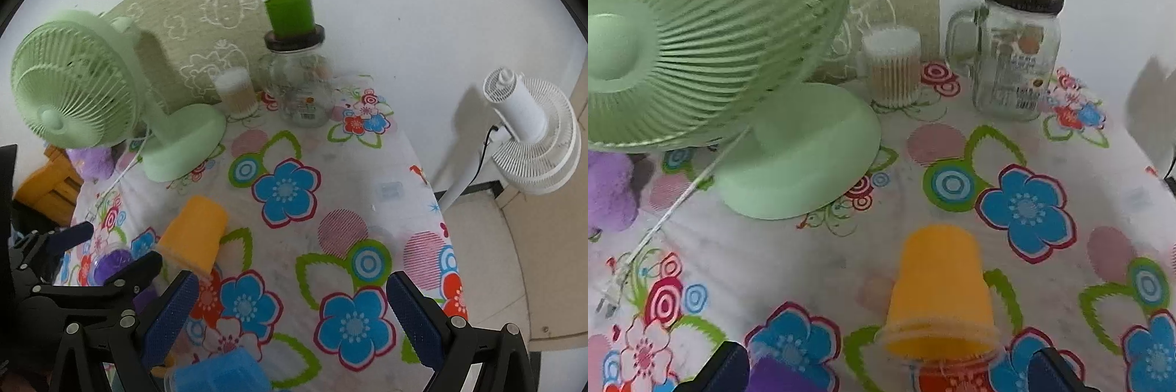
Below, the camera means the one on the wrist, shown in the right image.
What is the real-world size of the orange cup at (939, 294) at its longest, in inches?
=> ~3.6 in
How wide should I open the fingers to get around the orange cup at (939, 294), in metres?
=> ~0.058 m
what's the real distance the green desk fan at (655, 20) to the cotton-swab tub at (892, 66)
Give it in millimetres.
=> ~248 mm
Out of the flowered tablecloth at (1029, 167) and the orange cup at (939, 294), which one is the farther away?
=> the flowered tablecloth
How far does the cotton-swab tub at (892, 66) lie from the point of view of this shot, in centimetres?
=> ~30.3 cm
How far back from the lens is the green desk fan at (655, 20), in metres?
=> ~0.091 m
